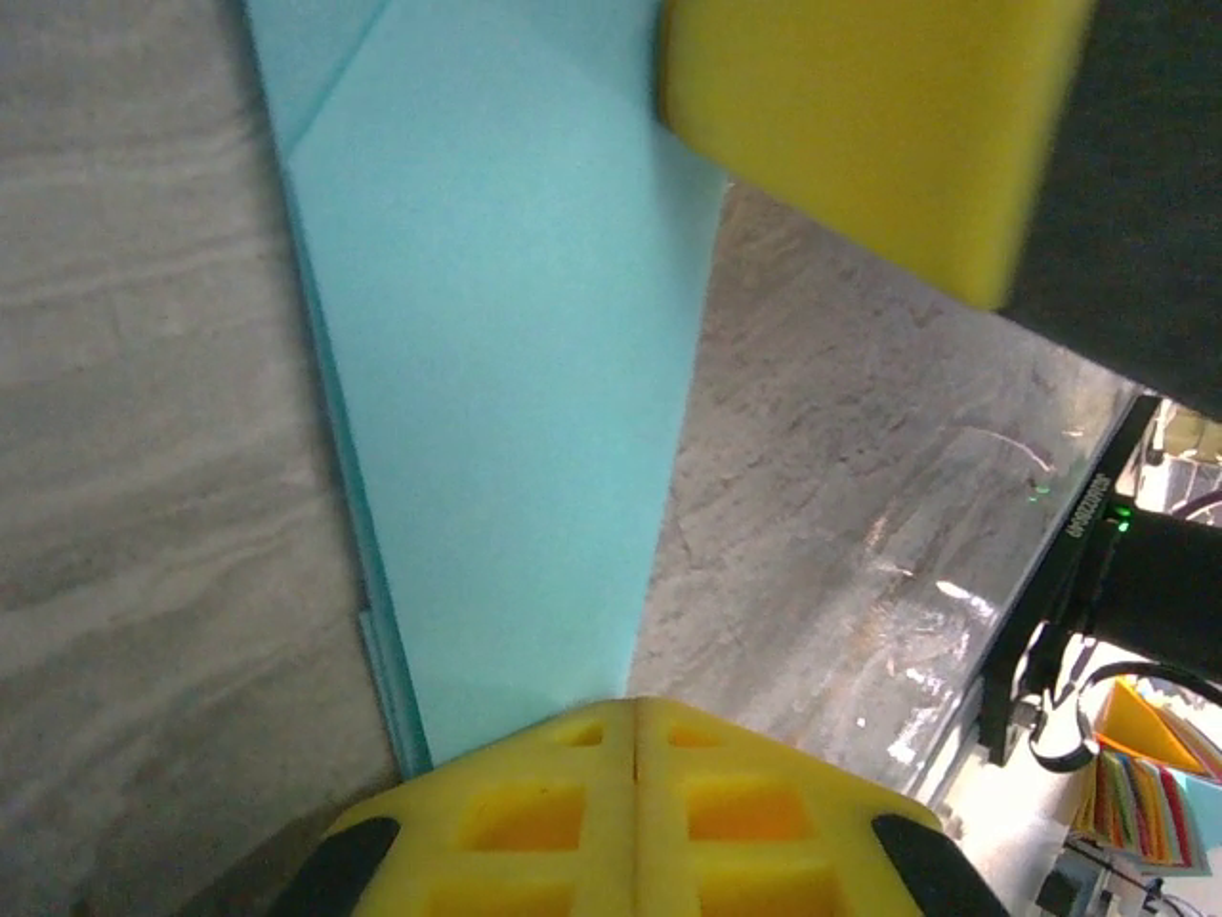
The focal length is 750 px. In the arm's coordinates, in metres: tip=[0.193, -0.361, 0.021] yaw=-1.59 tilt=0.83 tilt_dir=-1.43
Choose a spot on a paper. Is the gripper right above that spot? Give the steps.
Paper: pixel (497, 383)
Spot straight below the gripper: (585, 713)
Gap right in the image ~ -0.013 m
Gap up in the image ~ 0.047 m
Image right, in the arm's axes = (cos(yaw), sin(yaw)) = (cos(-1.59), sin(-1.59)) = (-0.019, -1.000)
Image up, in the arm's axes = (-sin(yaw), cos(yaw)) = (1.000, -0.019)
Move = gap right * image right + gap up * image up = -0.013 * (-0.019, -1.000) + 0.047 * (1.000, -0.019) = (0.047, 0.012) m
New position = tip + move = (0.193, -0.361) + (0.047, 0.012) = (0.240, -0.349) m
Distance to move = sqrt(0.047**2 + 0.012**2) = 0.049 m
Lined up (within 0.02 m)? 0.049 >= 0.02, so no
